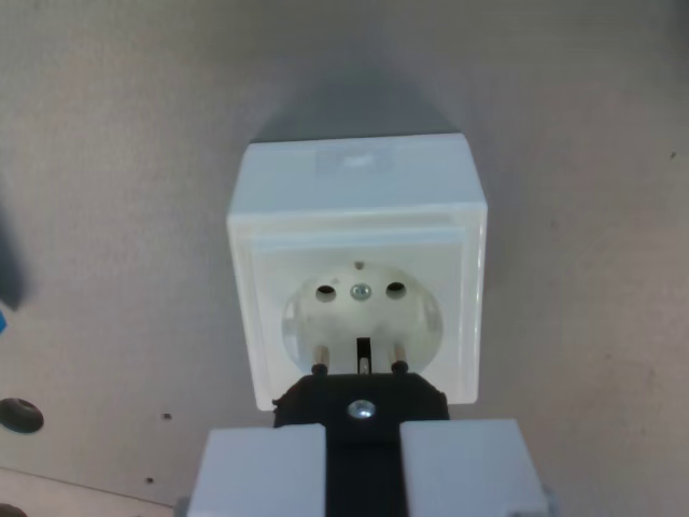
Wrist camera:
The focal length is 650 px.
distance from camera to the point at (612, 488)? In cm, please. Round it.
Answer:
Depth: 26 cm.
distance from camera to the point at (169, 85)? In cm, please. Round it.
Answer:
Depth: 18 cm.
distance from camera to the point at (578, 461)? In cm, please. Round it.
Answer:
Depth: 25 cm.
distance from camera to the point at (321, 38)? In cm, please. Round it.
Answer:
Depth: 17 cm.
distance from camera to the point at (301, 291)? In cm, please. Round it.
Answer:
Depth: 16 cm.
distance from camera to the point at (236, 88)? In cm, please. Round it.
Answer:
Depth: 18 cm.
